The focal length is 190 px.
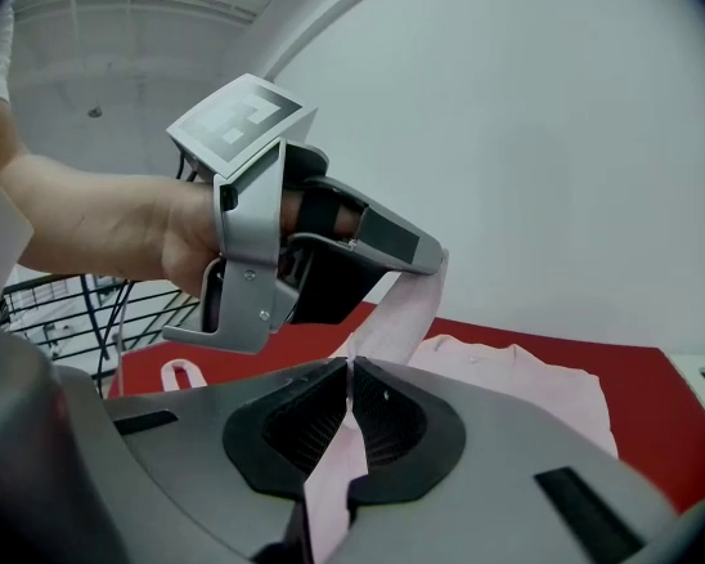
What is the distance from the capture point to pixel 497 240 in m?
0.40

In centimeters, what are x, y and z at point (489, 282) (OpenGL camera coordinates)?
(34.9, -0.7, -44.0)

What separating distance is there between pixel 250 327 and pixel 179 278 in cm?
6.3

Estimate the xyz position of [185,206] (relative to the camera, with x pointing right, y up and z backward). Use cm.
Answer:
(-10.6, 4.6, -9.5)

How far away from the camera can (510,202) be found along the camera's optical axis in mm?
362

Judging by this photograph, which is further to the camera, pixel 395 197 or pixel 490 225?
pixel 395 197

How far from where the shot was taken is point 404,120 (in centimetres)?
46.4

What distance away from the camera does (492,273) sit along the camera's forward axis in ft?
1.42

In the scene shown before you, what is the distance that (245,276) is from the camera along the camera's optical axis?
0.10 metres

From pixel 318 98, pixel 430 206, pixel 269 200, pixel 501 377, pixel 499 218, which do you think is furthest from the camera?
pixel 318 98

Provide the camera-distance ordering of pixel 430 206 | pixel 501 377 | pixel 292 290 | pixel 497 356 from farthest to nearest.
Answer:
pixel 430 206 > pixel 497 356 > pixel 501 377 > pixel 292 290

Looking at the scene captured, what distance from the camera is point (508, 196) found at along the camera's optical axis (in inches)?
14.14

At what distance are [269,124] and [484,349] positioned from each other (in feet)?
1.61

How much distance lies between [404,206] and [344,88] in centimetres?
56.7

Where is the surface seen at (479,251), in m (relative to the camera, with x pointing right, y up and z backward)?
(0.322, 0.072, -0.441)

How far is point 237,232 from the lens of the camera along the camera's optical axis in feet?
0.32

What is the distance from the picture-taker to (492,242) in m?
0.41

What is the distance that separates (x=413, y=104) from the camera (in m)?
0.43

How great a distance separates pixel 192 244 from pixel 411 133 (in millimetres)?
616

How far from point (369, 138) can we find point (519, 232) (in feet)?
1.76

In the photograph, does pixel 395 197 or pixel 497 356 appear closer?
pixel 497 356

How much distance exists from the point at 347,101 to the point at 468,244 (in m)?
0.68

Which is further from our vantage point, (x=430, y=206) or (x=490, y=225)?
(x=430, y=206)
